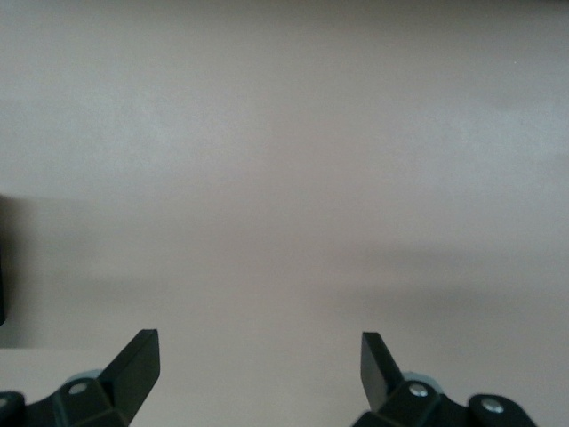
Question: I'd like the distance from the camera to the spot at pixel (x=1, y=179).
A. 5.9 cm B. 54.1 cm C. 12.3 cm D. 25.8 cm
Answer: B.

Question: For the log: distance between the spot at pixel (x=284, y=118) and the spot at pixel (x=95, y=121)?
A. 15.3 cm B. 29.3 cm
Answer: B.

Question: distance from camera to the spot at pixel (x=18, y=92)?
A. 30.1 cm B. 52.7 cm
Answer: B.

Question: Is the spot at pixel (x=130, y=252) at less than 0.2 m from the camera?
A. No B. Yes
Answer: A.

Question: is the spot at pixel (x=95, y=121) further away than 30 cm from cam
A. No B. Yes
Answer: B.

